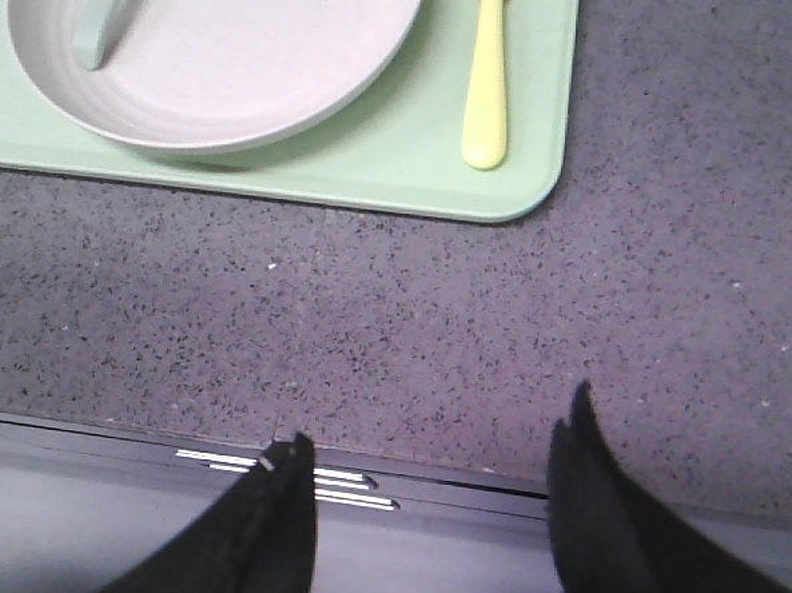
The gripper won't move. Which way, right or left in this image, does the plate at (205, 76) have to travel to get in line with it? right
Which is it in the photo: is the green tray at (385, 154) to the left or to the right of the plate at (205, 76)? right
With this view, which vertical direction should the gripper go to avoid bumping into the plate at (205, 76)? down
